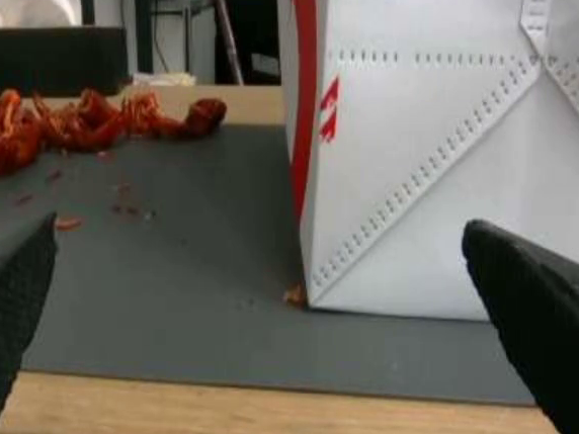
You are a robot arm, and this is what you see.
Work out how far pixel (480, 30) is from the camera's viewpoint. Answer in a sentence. The depth is 0.215 metres.
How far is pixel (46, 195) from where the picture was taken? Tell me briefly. About 0.364 metres.
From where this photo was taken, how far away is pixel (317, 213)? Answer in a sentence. The depth is 0.233 metres.
